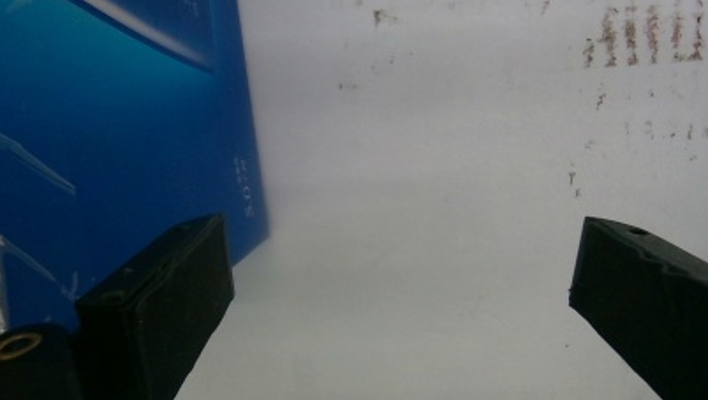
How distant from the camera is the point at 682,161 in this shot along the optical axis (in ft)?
0.697

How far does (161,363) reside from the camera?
6.5cm

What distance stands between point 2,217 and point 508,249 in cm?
22.7

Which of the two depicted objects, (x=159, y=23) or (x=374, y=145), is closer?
(x=159, y=23)

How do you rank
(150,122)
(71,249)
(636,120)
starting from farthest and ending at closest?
1. (636,120)
2. (150,122)
3. (71,249)

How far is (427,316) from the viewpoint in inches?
9.58

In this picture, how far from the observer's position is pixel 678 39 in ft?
0.660

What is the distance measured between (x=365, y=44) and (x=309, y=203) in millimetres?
98

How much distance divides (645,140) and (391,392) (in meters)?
0.220

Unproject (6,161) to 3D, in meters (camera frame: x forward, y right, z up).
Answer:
(0.079, -0.071, 0.008)

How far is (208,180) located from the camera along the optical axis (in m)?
0.167

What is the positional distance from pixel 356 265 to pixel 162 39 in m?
0.158

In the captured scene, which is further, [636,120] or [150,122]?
[636,120]

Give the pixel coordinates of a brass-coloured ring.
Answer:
[13, 346]

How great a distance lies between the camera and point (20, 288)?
81 mm

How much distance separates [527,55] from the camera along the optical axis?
21.0 cm

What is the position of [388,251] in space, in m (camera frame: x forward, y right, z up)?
(0.238, 0.021, -0.032)

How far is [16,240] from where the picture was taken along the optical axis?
8.0 cm
